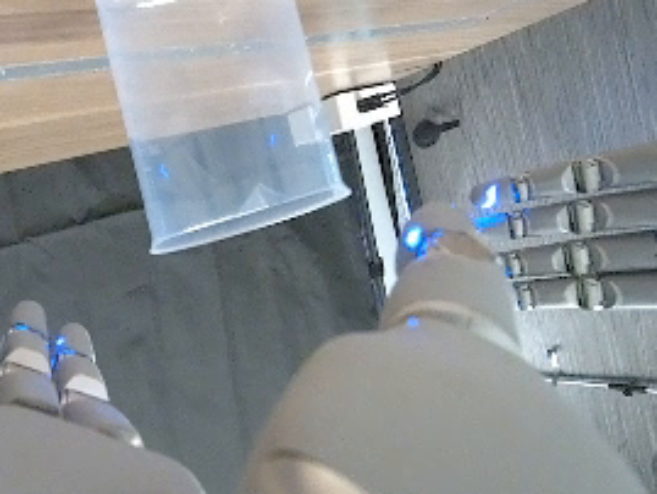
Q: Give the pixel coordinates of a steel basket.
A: No steel basket visible.
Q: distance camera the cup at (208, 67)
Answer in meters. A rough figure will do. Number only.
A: 0.18
